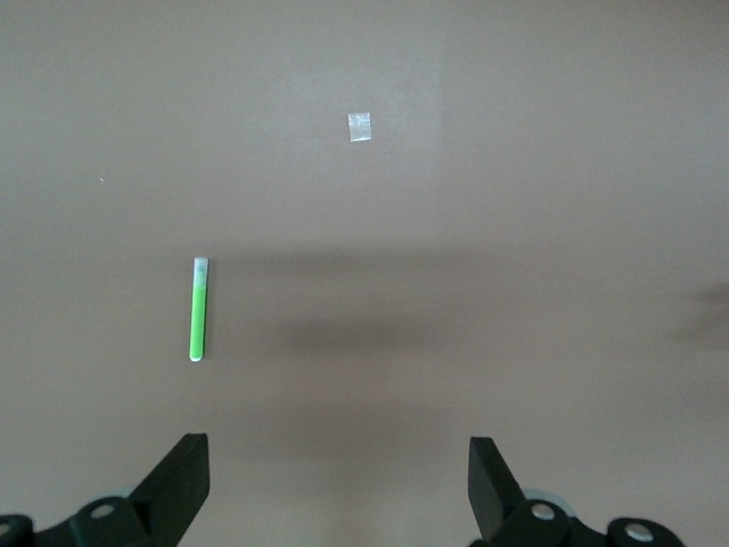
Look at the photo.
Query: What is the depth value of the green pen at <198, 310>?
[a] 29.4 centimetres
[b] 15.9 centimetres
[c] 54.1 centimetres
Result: c
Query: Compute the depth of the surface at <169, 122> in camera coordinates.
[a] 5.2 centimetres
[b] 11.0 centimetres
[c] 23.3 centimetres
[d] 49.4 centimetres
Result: d
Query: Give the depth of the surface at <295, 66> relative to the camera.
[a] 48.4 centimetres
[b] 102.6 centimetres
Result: a
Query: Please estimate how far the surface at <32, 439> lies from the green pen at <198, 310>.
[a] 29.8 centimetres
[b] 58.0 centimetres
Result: a
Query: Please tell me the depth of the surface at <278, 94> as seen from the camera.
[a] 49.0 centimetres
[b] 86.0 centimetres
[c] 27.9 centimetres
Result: a
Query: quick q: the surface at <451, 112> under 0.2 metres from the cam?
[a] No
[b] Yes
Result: a
